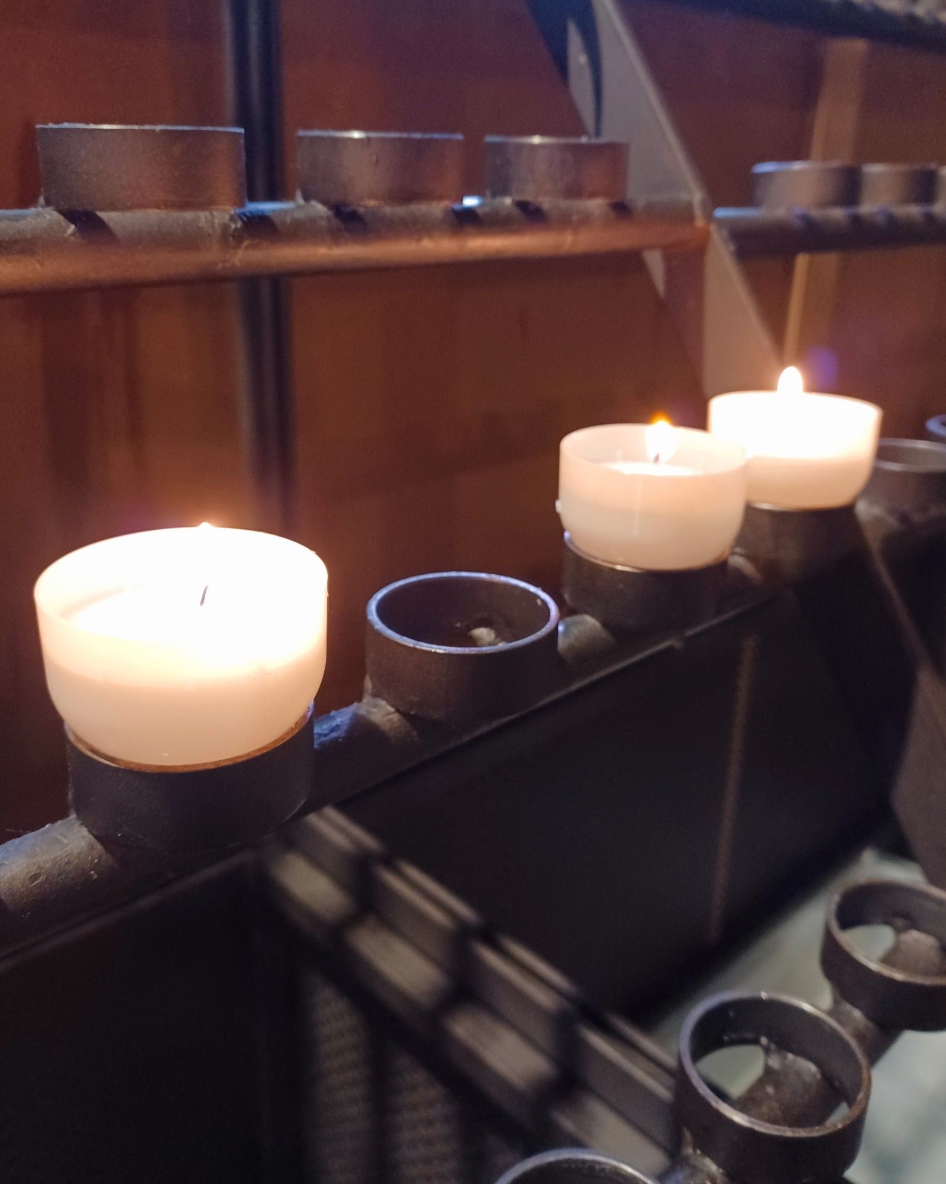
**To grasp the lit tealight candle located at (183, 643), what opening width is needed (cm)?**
5.7 cm.

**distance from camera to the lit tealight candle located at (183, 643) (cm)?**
30.8 cm.

